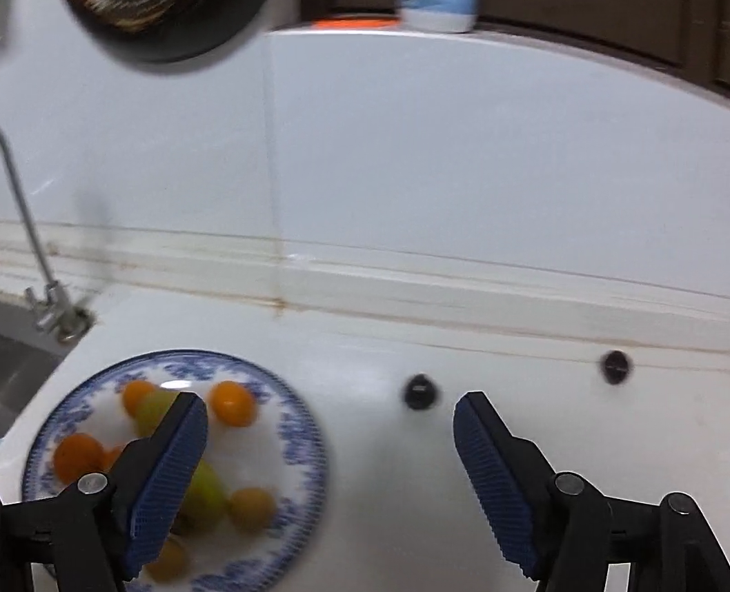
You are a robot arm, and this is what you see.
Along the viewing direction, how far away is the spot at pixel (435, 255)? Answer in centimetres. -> Roughly 36.6 centimetres.
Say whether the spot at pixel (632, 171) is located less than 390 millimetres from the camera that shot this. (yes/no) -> Yes
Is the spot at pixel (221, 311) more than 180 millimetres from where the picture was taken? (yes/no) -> Yes
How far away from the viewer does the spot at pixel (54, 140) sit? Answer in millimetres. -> Estimated at 343 millimetres.
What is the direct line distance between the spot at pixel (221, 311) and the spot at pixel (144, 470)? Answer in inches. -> Roughly 13.1 inches.
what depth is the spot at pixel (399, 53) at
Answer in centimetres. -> Estimated at 26.9 centimetres.
